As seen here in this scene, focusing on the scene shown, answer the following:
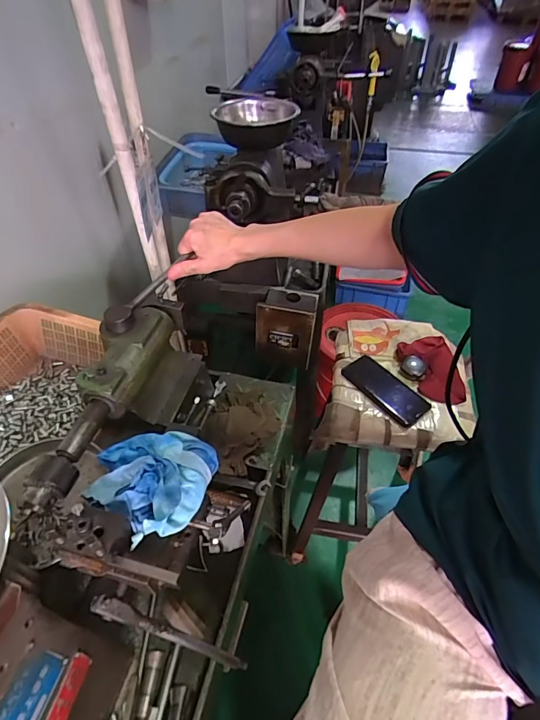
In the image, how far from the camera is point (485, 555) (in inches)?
13.12

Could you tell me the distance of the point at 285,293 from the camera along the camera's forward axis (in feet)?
3.038

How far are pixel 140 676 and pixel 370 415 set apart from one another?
1.600ft

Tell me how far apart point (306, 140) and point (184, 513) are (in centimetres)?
97.3

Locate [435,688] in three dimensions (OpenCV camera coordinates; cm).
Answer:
(12.3, 24.5, 30.5)

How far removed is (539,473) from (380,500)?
0.395 metres

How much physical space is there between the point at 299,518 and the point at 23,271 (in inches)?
40.85

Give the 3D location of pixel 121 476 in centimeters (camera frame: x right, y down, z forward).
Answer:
(-14.6, 11.5, 40.5)

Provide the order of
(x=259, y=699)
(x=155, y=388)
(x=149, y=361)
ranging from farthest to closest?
(x=259, y=699) → (x=155, y=388) → (x=149, y=361)

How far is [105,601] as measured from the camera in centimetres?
40.1

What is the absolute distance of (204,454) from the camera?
42.8 cm

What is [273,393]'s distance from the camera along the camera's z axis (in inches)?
28.60

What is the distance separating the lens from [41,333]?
75.0 centimetres

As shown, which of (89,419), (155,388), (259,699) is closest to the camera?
(89,419)

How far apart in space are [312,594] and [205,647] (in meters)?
0.783

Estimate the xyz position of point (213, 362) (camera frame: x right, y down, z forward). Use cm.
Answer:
(-15.4, 0.7, 111.4)

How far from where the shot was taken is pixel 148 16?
1.195 m

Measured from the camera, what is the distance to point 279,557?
3.888 feet

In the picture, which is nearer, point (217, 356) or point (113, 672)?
point (113, 672)

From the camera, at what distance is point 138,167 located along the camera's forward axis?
692mm

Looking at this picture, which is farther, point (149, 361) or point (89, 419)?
point (149, 361)

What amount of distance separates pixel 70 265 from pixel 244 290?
520 mm
